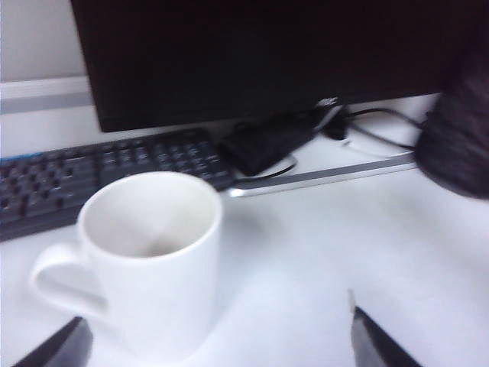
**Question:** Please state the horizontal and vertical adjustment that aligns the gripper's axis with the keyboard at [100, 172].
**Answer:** Left 168mm and down 104mm.

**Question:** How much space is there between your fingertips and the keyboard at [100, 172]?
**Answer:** ~355mm.

